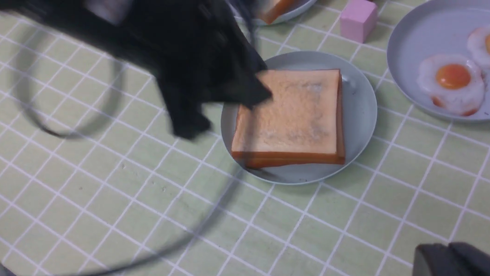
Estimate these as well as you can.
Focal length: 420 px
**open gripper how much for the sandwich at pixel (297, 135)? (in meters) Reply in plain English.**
In reality, the sandwich at pixel (297, 135) is 0.119 meters wide.

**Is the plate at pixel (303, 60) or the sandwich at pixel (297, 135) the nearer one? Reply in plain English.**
Of the two, the plate at pixel (303, 60) and the sandwich at pixel (297, 135), the one nearest the camera is the sandwich.

